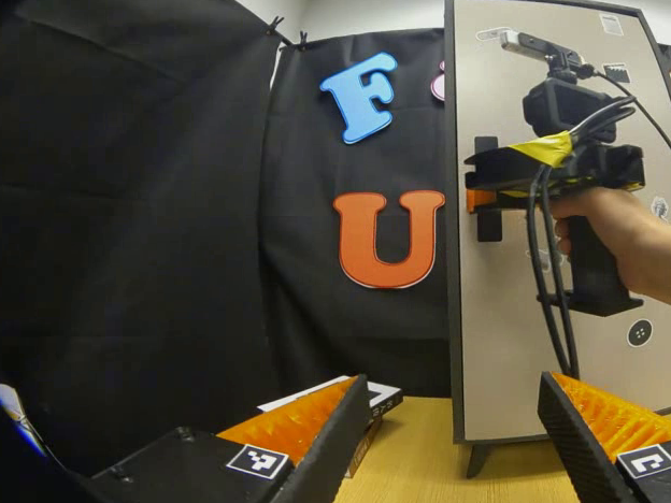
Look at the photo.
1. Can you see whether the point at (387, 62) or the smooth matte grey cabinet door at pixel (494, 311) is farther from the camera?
the point at (387, 62)
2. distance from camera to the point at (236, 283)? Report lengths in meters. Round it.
0.96 m
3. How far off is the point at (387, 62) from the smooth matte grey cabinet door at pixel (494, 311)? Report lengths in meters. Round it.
1.04 m
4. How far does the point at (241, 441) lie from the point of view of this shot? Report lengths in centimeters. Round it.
10 cm
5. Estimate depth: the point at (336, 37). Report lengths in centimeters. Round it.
114 cm
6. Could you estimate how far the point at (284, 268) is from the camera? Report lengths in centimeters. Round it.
100 cm
